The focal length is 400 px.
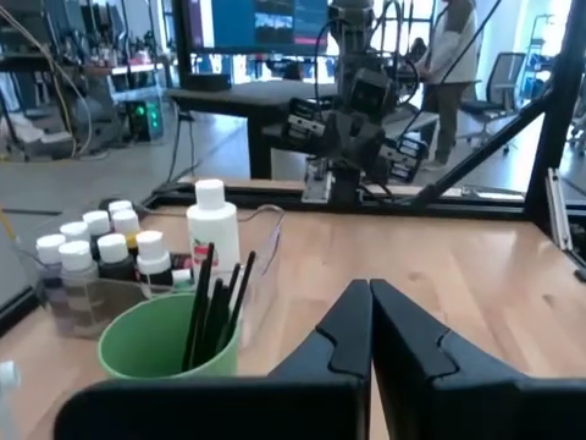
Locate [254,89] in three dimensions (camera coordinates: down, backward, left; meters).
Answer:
(-0.457, -1.410, 0.131)

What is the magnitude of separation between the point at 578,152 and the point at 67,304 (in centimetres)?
503.7

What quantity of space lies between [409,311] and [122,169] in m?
4.35

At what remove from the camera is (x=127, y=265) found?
44.2cm

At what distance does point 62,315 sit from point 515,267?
598mm

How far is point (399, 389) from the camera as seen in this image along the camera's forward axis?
0.07 metres

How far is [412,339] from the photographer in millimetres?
69

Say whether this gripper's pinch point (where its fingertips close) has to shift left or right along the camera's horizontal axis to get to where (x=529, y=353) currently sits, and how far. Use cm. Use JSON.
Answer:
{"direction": "right", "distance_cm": 23.5}

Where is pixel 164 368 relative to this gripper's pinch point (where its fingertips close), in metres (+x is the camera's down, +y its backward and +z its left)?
(0.092, -0.198, 0.117)

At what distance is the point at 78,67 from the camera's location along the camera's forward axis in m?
4.63

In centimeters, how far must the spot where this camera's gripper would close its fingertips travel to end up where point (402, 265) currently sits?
49.7

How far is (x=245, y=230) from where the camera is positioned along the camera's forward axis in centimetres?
70.5

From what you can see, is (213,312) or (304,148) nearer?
(213,312)

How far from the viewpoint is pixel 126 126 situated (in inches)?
201.91

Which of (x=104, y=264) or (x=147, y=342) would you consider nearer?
(x=147, y=342)

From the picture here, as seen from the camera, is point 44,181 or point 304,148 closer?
point 304,148

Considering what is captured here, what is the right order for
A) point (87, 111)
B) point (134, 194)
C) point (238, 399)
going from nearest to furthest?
point (238, 399) → point (134, 194) → point (87, 111)

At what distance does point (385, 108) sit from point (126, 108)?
520.7 cm

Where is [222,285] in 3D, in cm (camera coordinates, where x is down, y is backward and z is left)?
(4.7, -28.9, 4.9)

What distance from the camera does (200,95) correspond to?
1334 mm

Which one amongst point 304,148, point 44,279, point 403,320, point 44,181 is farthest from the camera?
point 44,181

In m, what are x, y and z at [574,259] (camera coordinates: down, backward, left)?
(0.063, -0.583, -0.446)

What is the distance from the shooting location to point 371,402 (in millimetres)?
353

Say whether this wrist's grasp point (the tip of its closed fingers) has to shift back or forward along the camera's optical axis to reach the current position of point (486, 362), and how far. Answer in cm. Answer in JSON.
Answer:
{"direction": "back", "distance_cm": 4.8}

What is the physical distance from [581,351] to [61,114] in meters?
5.47

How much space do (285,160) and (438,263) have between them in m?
0.77

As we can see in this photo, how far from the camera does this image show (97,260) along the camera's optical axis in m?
0.44
